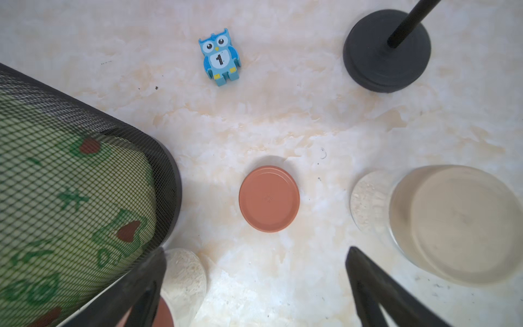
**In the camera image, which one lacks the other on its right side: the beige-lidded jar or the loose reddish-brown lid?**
The beige-lidded jar

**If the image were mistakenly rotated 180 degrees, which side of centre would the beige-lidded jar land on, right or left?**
Left

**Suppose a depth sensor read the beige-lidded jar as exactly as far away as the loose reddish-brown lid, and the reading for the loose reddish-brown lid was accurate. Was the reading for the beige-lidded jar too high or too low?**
Too high

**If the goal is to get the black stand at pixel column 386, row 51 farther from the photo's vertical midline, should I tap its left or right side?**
Left

